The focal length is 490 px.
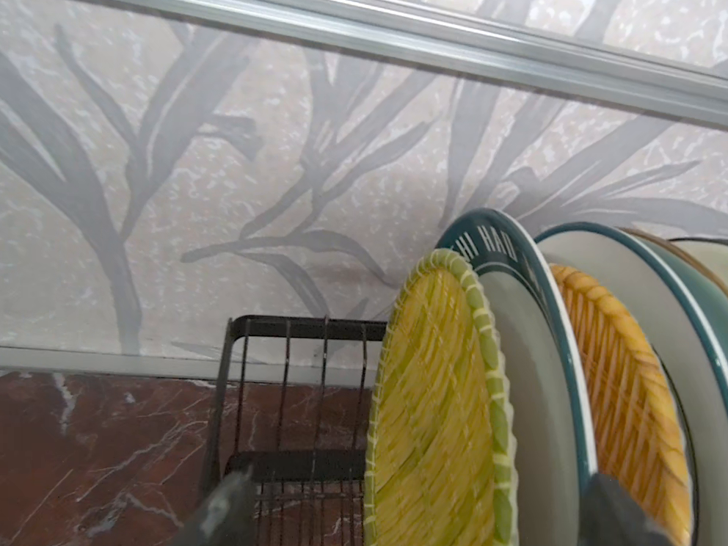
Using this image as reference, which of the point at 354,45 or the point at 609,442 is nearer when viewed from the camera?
the point at 609,442

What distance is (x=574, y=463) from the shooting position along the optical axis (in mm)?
139

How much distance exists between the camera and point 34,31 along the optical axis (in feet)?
1.162

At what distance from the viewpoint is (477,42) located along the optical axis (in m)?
0.315

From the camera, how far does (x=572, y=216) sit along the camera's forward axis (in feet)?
1.560

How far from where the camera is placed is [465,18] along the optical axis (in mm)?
320

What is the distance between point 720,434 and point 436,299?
0.122 metres

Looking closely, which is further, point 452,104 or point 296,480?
point 296,480

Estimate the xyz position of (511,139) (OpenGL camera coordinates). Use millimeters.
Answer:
(130, 109, -413)

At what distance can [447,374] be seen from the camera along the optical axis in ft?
0.735

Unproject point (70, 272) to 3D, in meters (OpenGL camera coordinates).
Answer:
(-0.278, 0.004, -0.511)

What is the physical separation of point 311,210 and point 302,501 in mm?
255

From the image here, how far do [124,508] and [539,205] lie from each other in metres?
0.450

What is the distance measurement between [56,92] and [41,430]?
296 mm

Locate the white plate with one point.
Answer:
(535, 380)

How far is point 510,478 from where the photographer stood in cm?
15.0

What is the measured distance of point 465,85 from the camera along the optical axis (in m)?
0.379

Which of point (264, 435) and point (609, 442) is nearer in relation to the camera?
point (609, 442)
